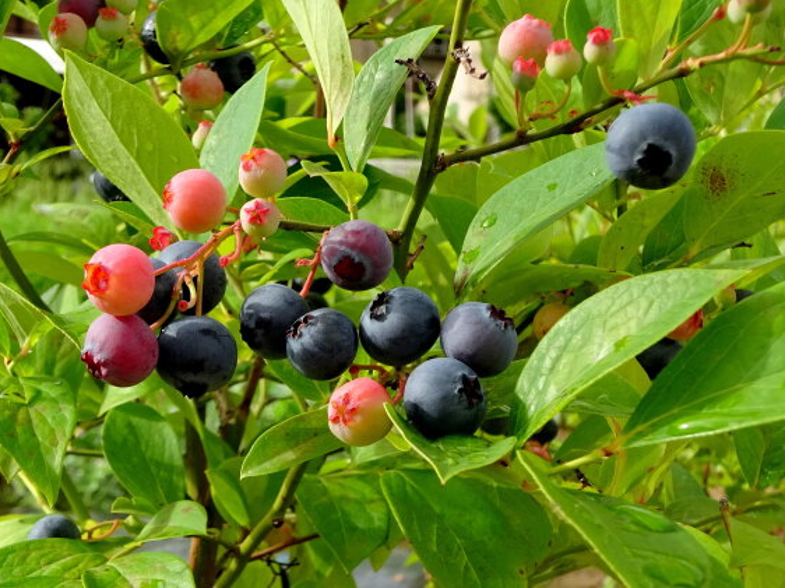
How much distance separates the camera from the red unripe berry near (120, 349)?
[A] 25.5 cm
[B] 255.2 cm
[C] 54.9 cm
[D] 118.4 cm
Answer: A
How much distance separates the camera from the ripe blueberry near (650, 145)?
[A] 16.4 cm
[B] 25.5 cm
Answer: B
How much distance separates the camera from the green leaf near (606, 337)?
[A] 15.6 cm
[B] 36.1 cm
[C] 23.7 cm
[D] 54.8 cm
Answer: C
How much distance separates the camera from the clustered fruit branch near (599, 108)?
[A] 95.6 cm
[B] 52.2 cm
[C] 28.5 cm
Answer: C
